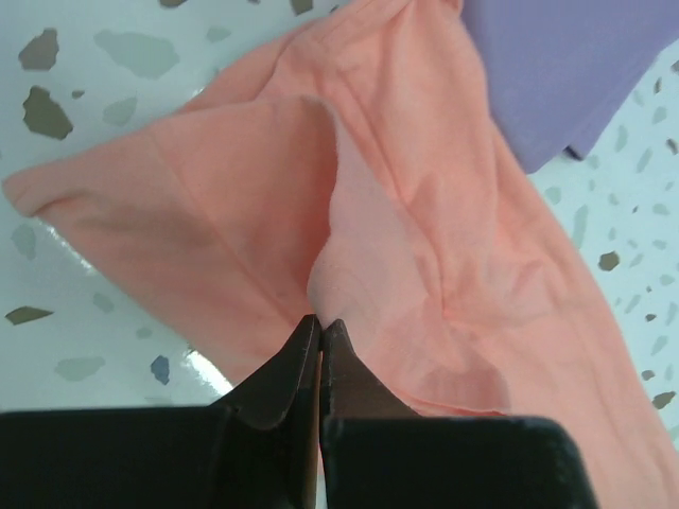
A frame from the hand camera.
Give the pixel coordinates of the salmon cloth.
(403, 212)
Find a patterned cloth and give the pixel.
I can't see the patterned cloth here.
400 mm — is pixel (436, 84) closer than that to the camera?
yes
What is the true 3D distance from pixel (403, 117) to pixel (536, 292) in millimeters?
roughly 142 mm
